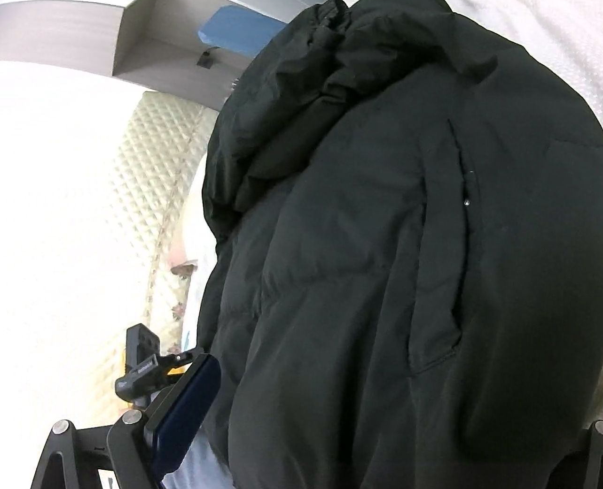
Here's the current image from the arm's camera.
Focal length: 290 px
- Depth of the zip pocket from the viewer?
- Roughly 0.143 metres.
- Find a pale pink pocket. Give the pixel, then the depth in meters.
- Not in frame.
